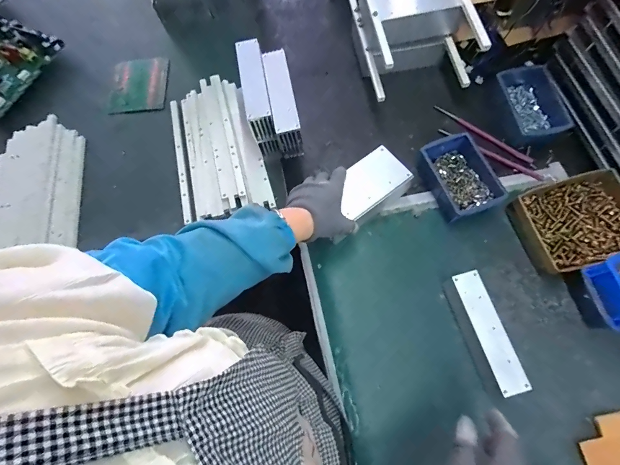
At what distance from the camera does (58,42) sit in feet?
2.587

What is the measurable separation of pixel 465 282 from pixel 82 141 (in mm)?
797

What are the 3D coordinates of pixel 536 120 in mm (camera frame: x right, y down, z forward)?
(437, -217, 645)

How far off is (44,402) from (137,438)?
4.5cm

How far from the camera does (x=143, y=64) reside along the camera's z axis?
760mm

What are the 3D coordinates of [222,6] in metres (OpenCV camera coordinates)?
(-0.216, -0.560, 0.827)

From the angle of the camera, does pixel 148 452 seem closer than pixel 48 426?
No

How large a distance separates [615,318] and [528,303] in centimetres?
10.4

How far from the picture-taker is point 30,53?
760 mm

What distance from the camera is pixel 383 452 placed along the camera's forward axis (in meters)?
0.517

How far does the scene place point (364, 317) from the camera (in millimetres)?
602

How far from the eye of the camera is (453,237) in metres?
0.589

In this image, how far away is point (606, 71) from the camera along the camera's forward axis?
574 mm

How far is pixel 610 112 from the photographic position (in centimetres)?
57.6

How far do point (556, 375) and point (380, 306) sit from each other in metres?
0.275

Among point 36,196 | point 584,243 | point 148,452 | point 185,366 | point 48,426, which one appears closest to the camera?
point 48,426

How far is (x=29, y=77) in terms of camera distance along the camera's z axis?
0.756 metres

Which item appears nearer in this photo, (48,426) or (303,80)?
(48,426)

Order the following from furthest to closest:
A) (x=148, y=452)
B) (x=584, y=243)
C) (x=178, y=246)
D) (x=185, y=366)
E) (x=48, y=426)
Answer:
1. (x=584, y=243)
2. (x=178, y=246)
3. (x=185, y=366)
4. (x=148, y=452)
5. (x=48, y=426)

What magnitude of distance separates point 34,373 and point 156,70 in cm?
76.6

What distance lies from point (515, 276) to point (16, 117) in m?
1.019

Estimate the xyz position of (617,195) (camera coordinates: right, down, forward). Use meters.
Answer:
(0.515, -0.062, 0.559)

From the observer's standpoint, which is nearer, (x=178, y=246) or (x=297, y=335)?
(x=178, y=246)
